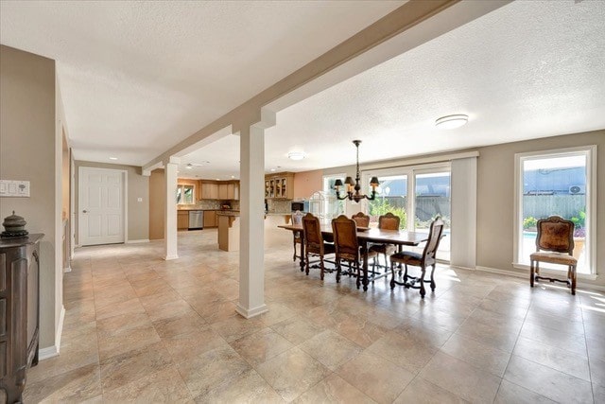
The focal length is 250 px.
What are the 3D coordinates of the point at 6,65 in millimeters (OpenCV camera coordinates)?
(-2072, -952, 1743)

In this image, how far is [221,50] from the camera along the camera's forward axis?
1769 millimetres

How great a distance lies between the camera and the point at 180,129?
366cm

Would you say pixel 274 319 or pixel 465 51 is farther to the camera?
pixel 274 319

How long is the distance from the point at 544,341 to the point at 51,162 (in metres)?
4.26

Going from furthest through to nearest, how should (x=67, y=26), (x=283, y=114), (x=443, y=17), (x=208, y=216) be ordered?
1. (x=208, y=216)
2. (x=283, y=114)
3. (x=67, y=26)
4. (x=443, y=17)

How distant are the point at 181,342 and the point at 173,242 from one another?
3.48 m

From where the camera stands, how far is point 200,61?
1.90m

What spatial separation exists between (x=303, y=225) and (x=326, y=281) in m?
0.96

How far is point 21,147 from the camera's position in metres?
1.78

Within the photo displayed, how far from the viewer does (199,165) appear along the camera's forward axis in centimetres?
688

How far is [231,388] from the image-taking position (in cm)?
157

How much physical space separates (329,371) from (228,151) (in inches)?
177

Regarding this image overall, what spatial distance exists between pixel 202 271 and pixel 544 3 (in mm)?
4736

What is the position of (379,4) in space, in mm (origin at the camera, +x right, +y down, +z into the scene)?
(411, -1055, 1331)

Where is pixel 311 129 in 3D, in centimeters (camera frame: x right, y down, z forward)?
(13, -106, 363)

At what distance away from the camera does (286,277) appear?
13.0 ft

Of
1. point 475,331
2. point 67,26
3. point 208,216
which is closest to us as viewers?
point 67,26

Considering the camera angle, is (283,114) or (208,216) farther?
(208,216)

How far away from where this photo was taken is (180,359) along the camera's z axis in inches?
73.5

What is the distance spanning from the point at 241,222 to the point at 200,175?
7416 mm

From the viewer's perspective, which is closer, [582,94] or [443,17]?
[443,17]

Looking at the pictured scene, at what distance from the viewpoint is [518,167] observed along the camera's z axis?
13.7 feet
